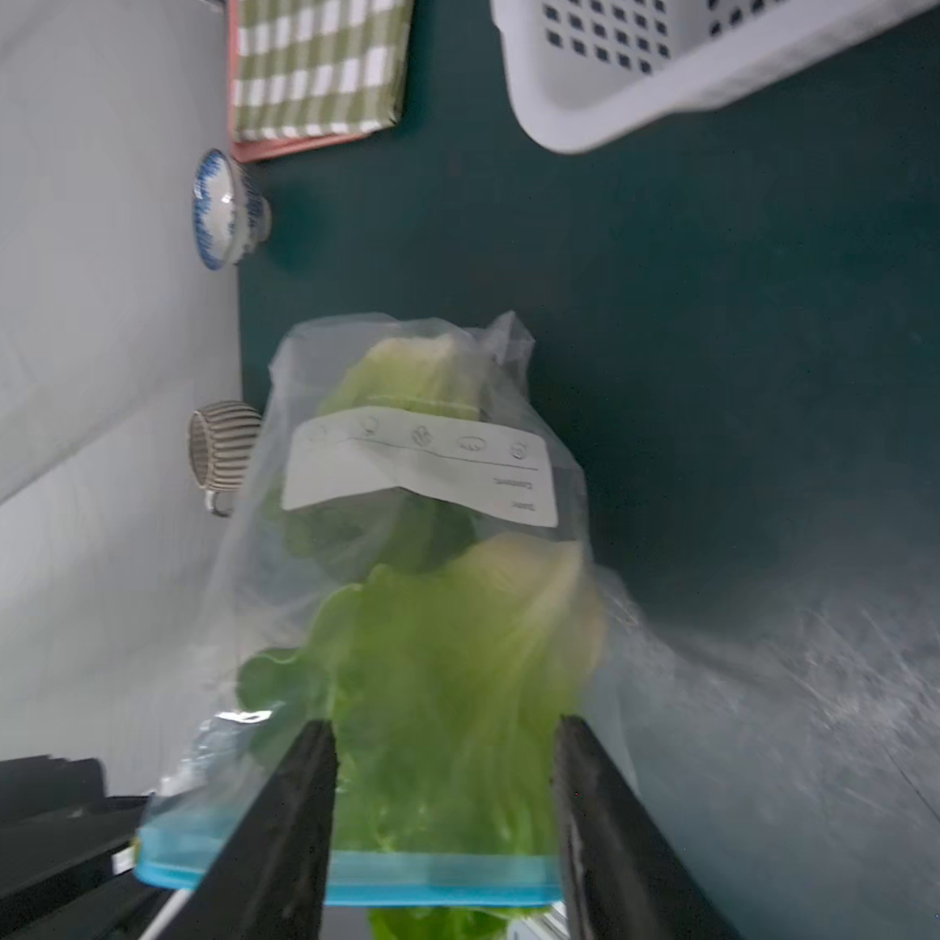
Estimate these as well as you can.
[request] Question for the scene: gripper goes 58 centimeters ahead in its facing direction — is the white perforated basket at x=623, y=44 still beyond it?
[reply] no
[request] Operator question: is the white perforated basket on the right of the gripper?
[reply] yes
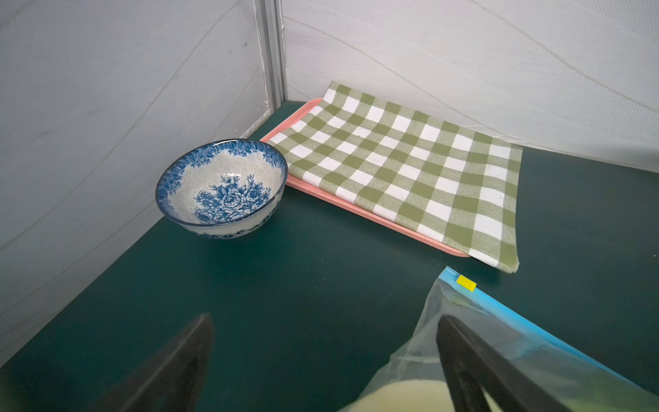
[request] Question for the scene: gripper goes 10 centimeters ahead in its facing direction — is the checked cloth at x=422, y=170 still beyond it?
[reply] yes
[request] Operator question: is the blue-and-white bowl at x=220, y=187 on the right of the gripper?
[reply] no
